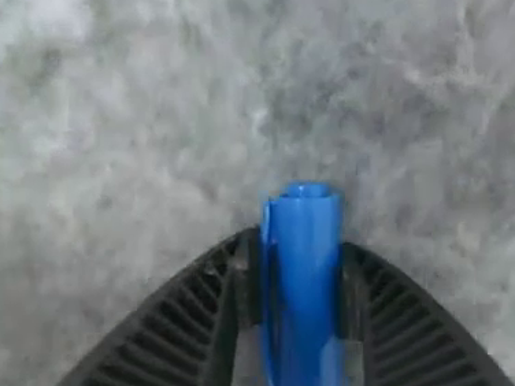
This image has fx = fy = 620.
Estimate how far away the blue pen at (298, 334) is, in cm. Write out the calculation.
True size ≈ 1.5 cm
Endpoints: (261, 335), (337, 333)
Apparent size = sqrt((337 - 261)^2 + (335 - 333)^2) = 76 px
Depth = focal length * true size / apparent size = 620 * 1.5 / 76 = 12.2 cm
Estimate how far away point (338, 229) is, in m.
0.121
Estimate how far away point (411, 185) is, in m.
0.126
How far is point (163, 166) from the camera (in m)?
0.123
